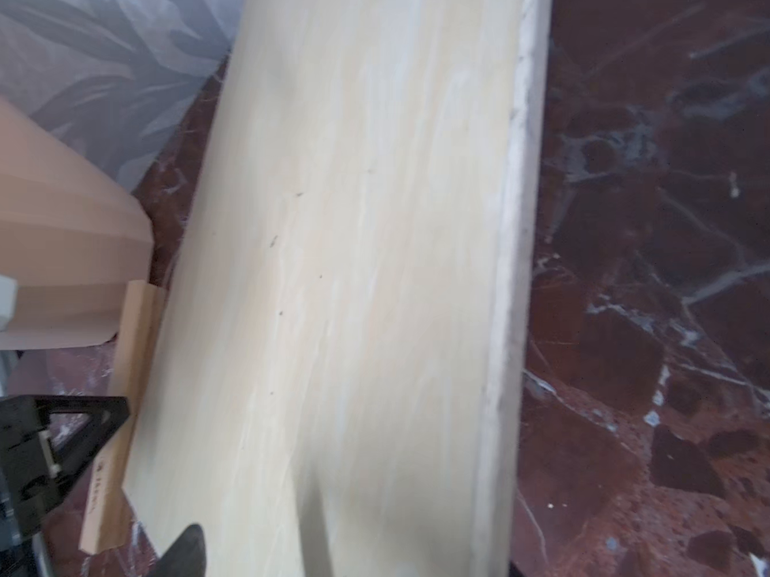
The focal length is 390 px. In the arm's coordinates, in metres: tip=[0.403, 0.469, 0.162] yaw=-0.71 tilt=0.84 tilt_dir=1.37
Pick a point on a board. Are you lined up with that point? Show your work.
Board: pixel (327, 433)
Spot straight below the gripper: (339, 536)
Offset right in the picture ≈ -0.007 m
Offset up in the picture ≈ 0.024 m
Picture right, in the arm's axes = (cos(yaw), sin(yaw)) = (cos(-0.71), sin(-0.71)) = (0.758, -0.652)
Picture up, in the arm's axes = (-sin(yaw), cos(yaw)) = (0.652, 0.758)
Move = offset right · picture right + offset up · picture up = -0.007 · (0.758, -0.652) + 0.024 · (0.652, 0.758) = (0.010, 0.023) m
New position = tip + move = (0.403, 0.469) + (0.010, 0.023) = (0.413, 0.492) m
Distance to move = √(0.010² + 0.023²) = 0.025 m
Lined up (within 0.02 m)? 0.025 ≥ 0.02, so no
